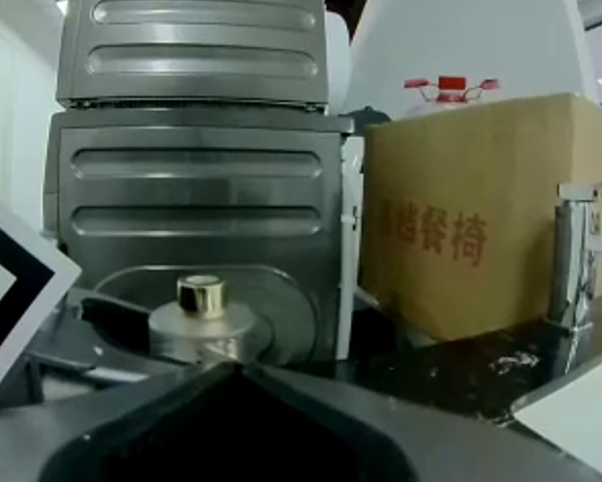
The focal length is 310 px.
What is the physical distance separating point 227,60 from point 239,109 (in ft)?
0.282

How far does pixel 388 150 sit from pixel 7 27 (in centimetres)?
279.7

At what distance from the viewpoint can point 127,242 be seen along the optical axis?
1.426 feet

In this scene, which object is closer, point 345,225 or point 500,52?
point 345,225

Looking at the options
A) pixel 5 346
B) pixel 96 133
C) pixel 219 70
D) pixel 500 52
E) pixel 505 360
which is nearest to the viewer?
pixel 5 346

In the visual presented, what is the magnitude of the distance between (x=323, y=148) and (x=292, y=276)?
0.743 ft

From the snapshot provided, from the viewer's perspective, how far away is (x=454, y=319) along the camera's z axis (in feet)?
1.837

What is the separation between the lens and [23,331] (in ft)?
0.211

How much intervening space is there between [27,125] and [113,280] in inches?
105.86

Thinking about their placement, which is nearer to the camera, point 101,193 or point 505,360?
point 505,360

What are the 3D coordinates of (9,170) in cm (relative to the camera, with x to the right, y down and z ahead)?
(-226.5, -53.1, 169.8)

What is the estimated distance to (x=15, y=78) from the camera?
5.166 ft

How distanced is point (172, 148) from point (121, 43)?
0.662ft

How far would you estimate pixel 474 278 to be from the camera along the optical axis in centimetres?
51.5

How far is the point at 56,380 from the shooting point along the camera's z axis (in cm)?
8.3

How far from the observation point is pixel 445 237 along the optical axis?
573mm

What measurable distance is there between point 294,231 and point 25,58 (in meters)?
2.915

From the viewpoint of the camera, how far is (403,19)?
1304mm

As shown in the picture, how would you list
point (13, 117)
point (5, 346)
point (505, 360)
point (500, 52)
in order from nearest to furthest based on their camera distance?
1. point (5, 346)
2. point (505, 360)
3. point (500, 52)
4. point (13, 117)

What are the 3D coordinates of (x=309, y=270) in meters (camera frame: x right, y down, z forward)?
(0.015, 0.052, 0.538)

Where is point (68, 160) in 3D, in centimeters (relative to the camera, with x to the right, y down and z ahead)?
(-36.1, -12.5, 38.3)

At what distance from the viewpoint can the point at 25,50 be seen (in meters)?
1.615
